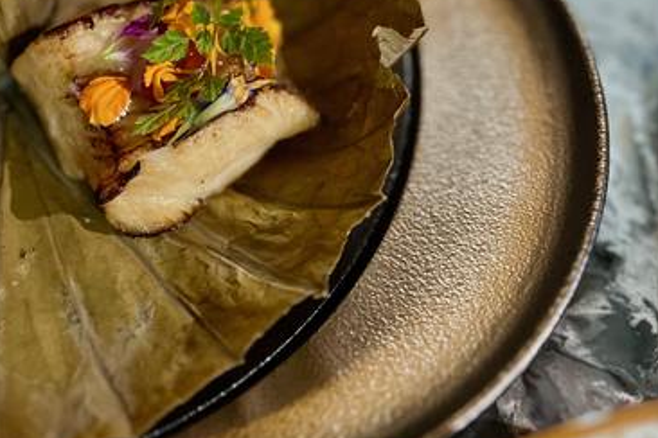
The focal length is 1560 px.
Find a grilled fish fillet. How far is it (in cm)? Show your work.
Pixel: (146, 166)
Opposite edges: (13, 72), (247, 169)
Size in the image = √((247 - 13)² + (169 - 72)²) = 253 px
True size ≈ 7.5 cm
Depth = focal length × true size / size in the image = 1560 × 7.5 / 253 = 46.2 cm
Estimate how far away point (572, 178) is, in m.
0.457
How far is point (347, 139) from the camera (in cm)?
46.4
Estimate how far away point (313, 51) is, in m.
0.496
